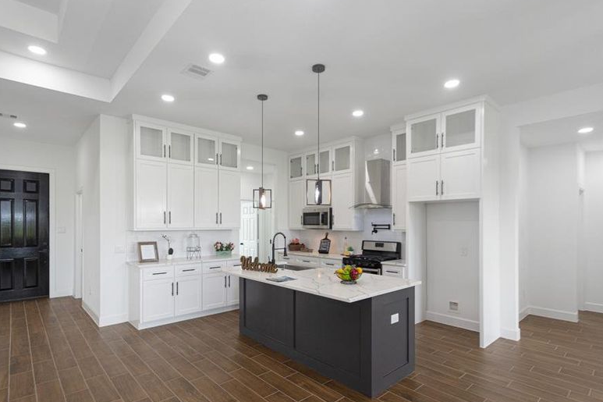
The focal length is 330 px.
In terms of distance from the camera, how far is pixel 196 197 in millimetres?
5451

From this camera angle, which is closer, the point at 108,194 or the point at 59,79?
the point at 59,79

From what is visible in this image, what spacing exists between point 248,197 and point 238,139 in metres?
1.98

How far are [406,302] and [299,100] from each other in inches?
108

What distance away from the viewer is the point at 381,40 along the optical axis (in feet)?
9.57

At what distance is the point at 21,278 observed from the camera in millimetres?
6201

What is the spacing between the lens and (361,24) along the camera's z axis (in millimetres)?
2686

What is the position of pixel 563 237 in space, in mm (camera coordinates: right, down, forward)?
(4133, 584, 5234)

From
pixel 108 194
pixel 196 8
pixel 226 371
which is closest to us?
pixel 196 8

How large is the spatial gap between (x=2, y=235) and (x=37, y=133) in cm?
203

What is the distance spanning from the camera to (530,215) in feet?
18.3

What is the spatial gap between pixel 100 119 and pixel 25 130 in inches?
80.0

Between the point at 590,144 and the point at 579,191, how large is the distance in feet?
2.47

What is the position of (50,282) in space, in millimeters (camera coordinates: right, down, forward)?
(-4989, 1614, 6450)

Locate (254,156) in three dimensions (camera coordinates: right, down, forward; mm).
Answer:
(-954, -896, 6712)

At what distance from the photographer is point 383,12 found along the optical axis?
8.30ft

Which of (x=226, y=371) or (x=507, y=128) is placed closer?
(x=226, y=371)

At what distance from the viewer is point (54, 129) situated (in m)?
5.60

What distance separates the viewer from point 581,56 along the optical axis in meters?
3.21

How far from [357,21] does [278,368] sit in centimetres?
331

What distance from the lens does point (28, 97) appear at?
411 centimetres

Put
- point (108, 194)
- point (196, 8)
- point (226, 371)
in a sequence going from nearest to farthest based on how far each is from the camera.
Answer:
point (196, 8) → point (226, 371) → point (108, 194)

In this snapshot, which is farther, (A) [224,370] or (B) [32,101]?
(B) [32,101]
